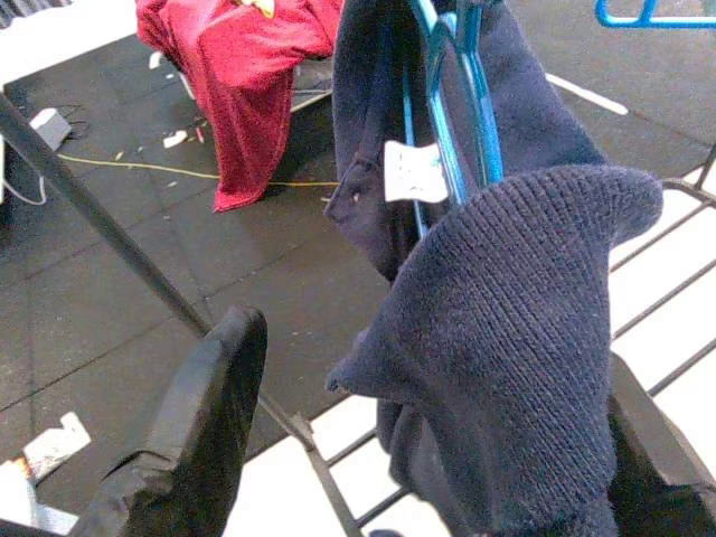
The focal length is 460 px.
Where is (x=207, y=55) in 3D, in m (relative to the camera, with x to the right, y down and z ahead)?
(-0.350, -0.487, 1.015)

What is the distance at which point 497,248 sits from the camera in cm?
6.1

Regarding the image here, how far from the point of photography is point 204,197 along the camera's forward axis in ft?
4.268

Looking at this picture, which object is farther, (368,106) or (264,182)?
(264,182)

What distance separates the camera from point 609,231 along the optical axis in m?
0.061

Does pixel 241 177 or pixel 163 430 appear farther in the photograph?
pixel 241 177

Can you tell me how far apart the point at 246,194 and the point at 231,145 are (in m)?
0.151

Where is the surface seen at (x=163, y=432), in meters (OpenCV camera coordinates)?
(-0.028, 0.023, 0.064)

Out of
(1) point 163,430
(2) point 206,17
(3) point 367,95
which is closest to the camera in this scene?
(1) point 163,430

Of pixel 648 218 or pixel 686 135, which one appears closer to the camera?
pixel 648 218

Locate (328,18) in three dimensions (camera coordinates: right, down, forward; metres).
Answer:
(-0.079, -0.592, 1.053)

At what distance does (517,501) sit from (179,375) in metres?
0.056

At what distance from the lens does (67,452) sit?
881mm

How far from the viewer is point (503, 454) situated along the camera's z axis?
0.063 meters

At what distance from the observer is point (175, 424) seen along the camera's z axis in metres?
0.065

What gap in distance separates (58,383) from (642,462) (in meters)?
1.183

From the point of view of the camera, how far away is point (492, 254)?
0.061m

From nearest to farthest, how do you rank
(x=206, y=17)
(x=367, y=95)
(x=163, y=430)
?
(x=163, y=430)
(x=367, y=95)
(x=206, y=17)

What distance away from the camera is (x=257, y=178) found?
3.979ft

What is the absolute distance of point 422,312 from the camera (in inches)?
2.81

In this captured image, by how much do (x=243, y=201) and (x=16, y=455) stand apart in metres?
0.752

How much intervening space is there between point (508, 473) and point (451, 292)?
2.6 cm

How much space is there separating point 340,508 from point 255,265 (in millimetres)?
593
